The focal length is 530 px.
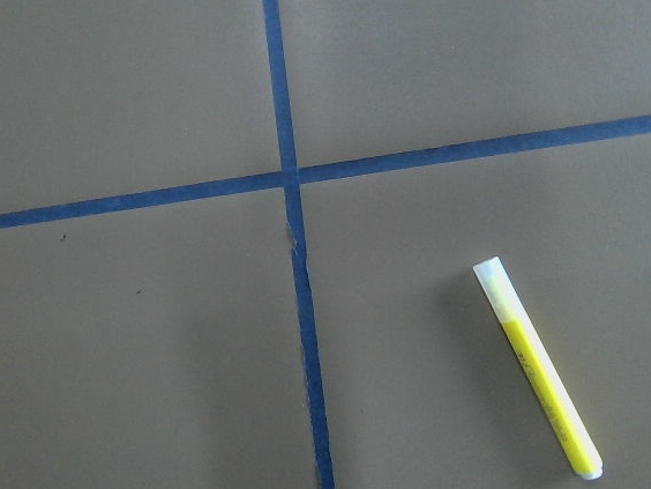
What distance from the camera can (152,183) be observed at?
0.349m

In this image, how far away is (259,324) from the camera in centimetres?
33.7

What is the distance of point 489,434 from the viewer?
0.317 meters

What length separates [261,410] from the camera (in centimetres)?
33.5

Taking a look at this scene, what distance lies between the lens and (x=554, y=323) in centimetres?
31.4

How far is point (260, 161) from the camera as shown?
0.339 m

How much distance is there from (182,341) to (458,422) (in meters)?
0.178

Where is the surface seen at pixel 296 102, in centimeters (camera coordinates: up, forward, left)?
(9.0, 33.7, 1.9)

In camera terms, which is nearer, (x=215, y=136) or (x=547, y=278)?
(x=547, y=278)

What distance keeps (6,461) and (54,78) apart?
26.3 centimetres

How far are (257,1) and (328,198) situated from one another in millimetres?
136

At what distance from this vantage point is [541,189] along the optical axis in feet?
1.038

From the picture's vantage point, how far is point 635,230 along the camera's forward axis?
1.014ft

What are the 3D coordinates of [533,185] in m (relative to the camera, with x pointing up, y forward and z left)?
(0.035, 0.317, -0.123)

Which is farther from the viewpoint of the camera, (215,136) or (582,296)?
(215,136)

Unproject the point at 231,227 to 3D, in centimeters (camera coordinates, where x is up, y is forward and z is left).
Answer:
(1.1, 34.1, 6.0)

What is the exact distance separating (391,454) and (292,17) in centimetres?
27.8

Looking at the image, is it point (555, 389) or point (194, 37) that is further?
point (194, 37)

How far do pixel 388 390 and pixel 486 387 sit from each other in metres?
0.057

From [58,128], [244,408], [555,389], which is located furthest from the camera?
[58,128]

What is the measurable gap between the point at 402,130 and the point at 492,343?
139 millimetres

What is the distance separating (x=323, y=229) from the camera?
0.333 metres

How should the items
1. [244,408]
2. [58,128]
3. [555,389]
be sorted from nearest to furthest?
[555,389], [244,408], [58,128]
